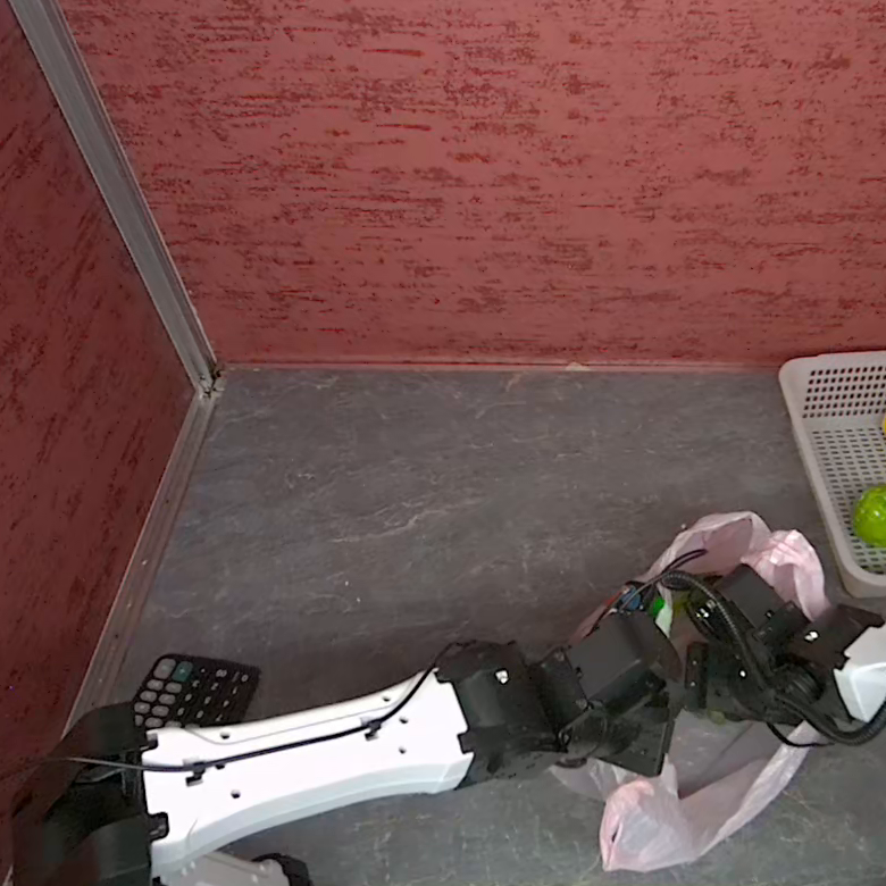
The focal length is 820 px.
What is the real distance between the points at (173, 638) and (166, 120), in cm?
60.8
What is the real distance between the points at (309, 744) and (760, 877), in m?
0.538
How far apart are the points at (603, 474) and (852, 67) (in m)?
0.570
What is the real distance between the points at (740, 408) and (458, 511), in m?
0.441
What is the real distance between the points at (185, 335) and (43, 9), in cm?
45.0
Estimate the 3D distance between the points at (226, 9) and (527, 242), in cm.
42.7
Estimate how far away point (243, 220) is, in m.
1.079
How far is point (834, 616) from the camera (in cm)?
65.6
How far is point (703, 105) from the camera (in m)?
0.944
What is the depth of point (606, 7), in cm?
86.1
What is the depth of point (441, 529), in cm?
105.9
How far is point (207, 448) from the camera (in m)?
1.145
